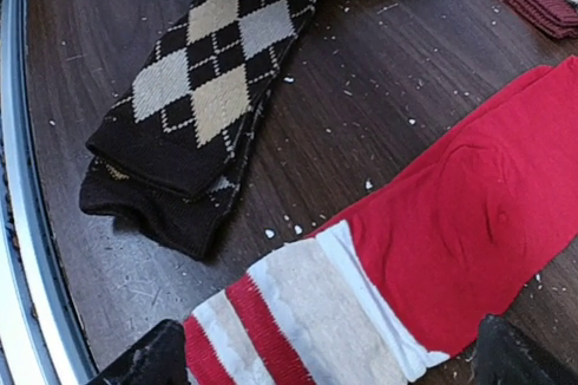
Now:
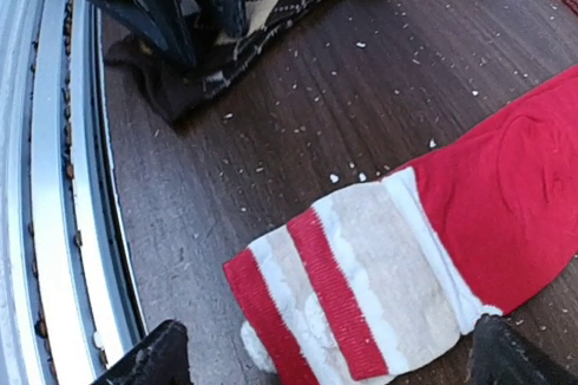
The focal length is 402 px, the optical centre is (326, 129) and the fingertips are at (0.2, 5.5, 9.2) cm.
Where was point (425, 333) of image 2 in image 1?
out of view
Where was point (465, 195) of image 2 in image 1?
[404, 242]
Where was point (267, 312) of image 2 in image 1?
[218, 377]
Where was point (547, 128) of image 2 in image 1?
[490, 154]
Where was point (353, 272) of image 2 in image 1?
[295, 335]
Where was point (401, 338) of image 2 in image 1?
out of view
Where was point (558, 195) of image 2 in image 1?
[503, 228]
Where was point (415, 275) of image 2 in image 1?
[357, 332]
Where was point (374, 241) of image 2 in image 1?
[313, 301]
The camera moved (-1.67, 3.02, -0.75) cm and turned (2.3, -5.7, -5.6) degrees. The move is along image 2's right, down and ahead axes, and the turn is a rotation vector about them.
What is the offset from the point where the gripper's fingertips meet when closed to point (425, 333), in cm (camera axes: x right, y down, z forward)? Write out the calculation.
Match in image 1: out of view, so can't triangulate
Depth by eye ~ 13.6 cm
Right of the camera ~ 3.8 cm
Down from the camera ~ 7.8 cm
From the fingertips = (right, down, depth) - fingertips = (3.8, 7.8, 13.6) - (0.2, 5.5, 9.2) = (3.6, 2.3, 4.4) cm
Between the fingers? no
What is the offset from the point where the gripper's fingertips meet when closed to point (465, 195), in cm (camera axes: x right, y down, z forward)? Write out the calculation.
Match in image 1: (404, 242)
Lens distortion: small
Corrected for the turn = (404, 242) rotated by (-2.3, 5.7, 5.6) degrees = (435, 272)
Parallax in y = 272 - 195 = 77 px
Pixels from centre = 272 - 129 = 143 px
Depth = (focal length * move down - pixels from centre * move ahead) / parallax = (402 * 3.02 - 143 * (-0.75)) / 77 = (1214.04 - (-107.25)) / 77 = 1321.29 / 77 = 17.2 cm
Right of the camera ~ 6.2 cm
Down from the camera ~ 3.0 cm
From the fingertips = (right, down, depth) - fingertips = (6.2, 3.0, 17.2) - (0.2, 5.5, 9.2) = (6.0, -2.5, 8.0) cm
Between the fingers? no
